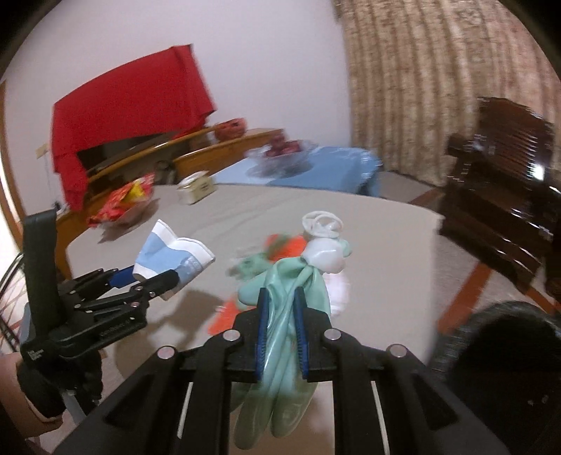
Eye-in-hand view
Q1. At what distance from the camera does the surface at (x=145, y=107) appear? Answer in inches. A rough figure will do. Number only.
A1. 39

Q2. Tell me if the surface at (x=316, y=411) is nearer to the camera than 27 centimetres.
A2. Yes.

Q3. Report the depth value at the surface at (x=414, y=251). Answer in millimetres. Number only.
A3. 336

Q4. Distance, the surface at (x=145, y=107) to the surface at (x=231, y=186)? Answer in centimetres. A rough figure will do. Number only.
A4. 100

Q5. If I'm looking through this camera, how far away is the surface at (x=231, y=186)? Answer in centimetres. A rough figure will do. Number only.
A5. 73

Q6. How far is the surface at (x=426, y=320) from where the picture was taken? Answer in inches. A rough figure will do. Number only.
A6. 9

